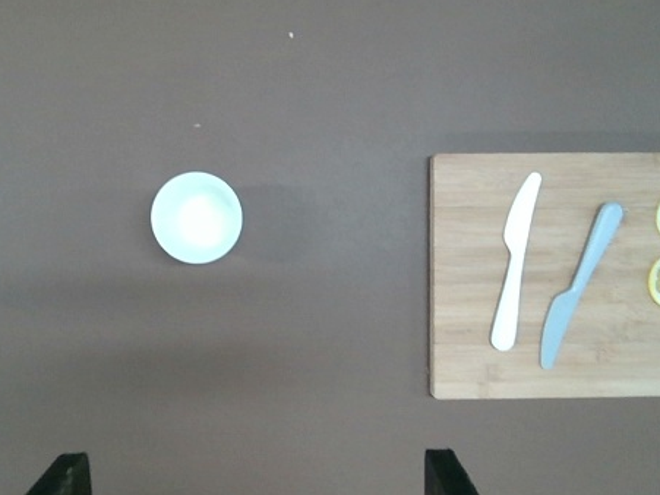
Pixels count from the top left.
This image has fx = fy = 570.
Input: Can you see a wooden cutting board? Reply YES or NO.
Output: YES
